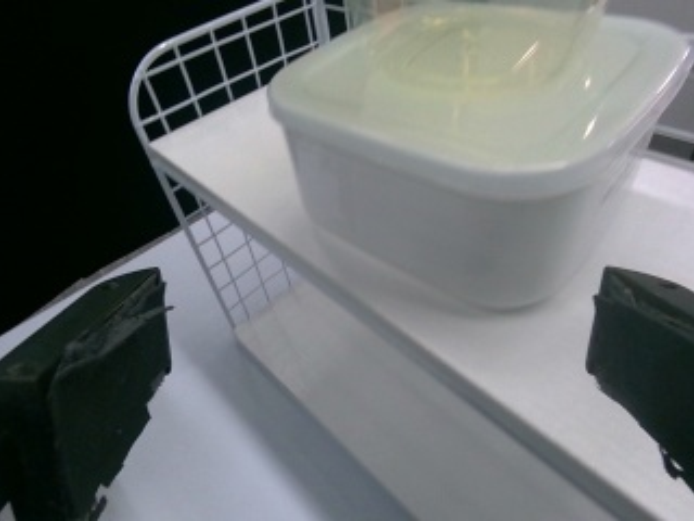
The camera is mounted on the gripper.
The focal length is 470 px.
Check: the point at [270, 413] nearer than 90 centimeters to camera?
Yes
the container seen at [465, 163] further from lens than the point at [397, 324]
No
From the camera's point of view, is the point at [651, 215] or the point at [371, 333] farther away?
The point at [371, 333]
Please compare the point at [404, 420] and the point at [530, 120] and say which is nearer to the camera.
The point at [530, 120]
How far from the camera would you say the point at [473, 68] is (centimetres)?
Approx. 17 centimeters
